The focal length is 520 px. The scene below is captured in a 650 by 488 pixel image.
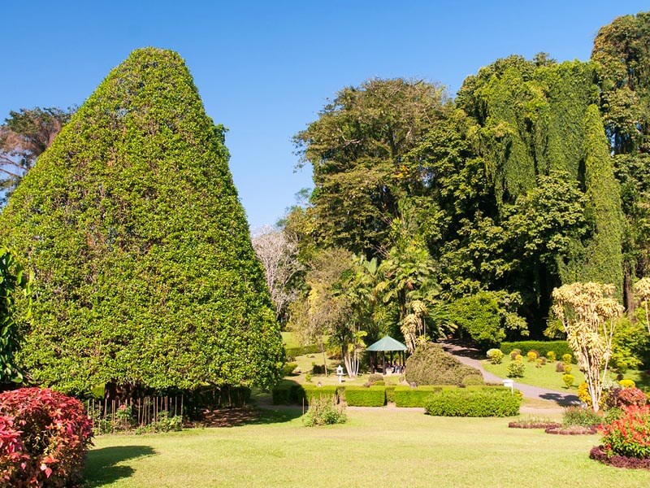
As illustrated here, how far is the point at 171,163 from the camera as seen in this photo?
51.8ft

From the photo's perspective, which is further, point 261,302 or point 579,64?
point 579,64

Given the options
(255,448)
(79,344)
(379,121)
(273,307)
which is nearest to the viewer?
(255,448)

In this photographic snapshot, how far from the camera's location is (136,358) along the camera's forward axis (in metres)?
14.7

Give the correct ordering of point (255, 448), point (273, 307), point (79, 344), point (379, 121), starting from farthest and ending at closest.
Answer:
point (379, 121)
point (273, 307)
point (79, 344)
point (255, 448)

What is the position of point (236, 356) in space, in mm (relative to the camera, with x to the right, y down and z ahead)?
(-2596, 3314, 15336)

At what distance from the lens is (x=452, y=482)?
788 centimetres

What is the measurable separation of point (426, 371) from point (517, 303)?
14512 mm

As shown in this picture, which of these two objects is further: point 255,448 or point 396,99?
point 396,99

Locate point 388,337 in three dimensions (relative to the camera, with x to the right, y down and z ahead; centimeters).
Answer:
(372, 543, 3041)

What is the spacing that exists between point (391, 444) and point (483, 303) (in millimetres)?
25522

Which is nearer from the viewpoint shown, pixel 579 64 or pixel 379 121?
pixel 579 64

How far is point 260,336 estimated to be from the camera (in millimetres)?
15898

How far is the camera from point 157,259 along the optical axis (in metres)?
15.4

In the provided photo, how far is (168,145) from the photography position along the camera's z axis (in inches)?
628

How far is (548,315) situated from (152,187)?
30.6 meters

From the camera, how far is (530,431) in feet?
48.9

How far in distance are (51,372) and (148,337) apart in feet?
8.66

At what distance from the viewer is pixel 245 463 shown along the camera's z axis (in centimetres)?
940

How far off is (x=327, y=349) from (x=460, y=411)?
19266 mm

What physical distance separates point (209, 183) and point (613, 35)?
39.5 metres

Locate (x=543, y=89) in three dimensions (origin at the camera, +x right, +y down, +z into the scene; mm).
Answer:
(16187, -11442, 38500)

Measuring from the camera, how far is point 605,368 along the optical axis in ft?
61.8
